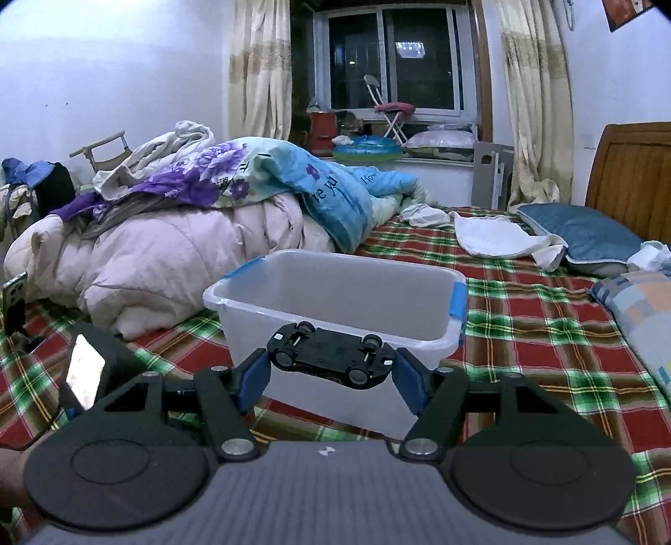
Tell me how far into the scene the container near (336, 294) sits, measured from the camera. -> 0.45 metres
Quick one: the spot at pixel (346, 49) or the spot at pixel (434, 22), which is farther out from the camera? -> the spot at pixel (346, 49)
Which is further into the scene, the spot at pixel (341, 40) or the spot at pixel (201, 35)? -> the spot at pixel (341, 40)
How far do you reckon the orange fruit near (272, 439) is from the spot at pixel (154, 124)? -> not in the image
Point to the black toy car. -> (331, 356)
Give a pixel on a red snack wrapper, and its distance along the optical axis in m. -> red snack wrapper not found
Where in the image do you see a lit panel, and how far from the camera (in m)? -> (86, 369), 0.16 metres
At which pixel can you see a white cloth, and how far away, in m? -> (495, 239), 0.90 metres
